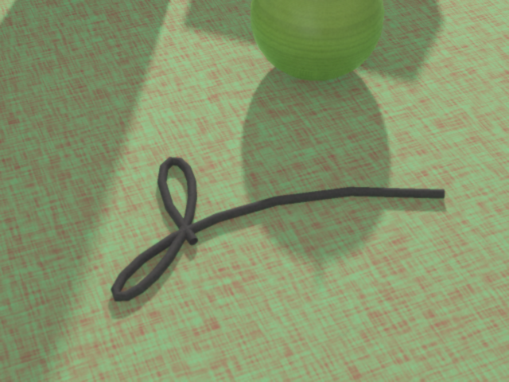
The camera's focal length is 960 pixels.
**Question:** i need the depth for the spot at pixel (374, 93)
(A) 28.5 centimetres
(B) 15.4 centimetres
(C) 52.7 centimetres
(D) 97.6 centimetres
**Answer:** (C) 52.7 centimetres

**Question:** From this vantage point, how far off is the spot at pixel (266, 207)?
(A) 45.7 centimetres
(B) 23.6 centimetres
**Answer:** (A) 45.7 centimetres

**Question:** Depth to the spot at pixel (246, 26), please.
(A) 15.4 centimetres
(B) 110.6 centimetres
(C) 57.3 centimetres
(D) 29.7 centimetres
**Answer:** (C) 57.3 centimetres

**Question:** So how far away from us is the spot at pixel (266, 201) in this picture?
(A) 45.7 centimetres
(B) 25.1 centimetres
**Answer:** (A) 45.7 centimetres

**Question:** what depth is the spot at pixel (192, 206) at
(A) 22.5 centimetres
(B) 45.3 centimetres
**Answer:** (B) 45.3 centimetres

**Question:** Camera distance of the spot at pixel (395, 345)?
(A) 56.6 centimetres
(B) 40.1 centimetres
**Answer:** (B) 40.1 centimetres

